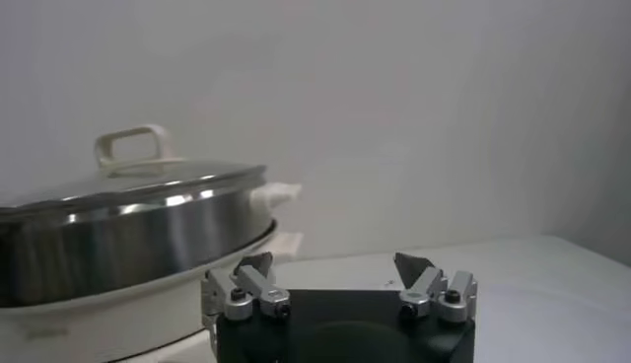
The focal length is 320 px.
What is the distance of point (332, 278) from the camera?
0.585m

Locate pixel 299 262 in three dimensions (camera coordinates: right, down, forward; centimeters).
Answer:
(-4.3, 17.0, 69.0)

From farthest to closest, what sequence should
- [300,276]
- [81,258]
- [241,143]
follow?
[241,143], [300,276], [81,258]

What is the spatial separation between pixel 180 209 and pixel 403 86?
0.523 metres

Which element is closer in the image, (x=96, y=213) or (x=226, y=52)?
(x=96, y=213)

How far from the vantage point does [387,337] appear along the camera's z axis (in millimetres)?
129

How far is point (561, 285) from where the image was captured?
1.469 ft

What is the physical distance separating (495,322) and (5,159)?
1.035 metres

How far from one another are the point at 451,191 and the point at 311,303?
57.9 cm

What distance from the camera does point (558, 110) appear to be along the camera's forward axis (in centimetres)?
63.3

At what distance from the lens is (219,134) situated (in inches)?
27.06

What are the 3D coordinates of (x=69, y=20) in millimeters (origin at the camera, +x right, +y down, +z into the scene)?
(-539, -351, 692)

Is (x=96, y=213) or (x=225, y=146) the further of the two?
(x=225, y=146)

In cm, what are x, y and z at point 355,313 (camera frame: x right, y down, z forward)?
(1.7, 5.9, 14.7)

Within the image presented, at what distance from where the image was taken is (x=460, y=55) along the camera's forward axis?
0.632 meters

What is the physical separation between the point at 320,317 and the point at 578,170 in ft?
2.382

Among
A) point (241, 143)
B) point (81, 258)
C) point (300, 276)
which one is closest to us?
point (81, 258)

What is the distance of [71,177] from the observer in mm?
726

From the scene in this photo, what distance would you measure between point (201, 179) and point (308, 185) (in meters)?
0.415

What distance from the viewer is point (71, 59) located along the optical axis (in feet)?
2.310

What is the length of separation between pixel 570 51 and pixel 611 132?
0.179m

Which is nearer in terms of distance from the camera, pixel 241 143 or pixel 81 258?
pixel 81 258

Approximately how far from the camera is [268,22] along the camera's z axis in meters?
0.652
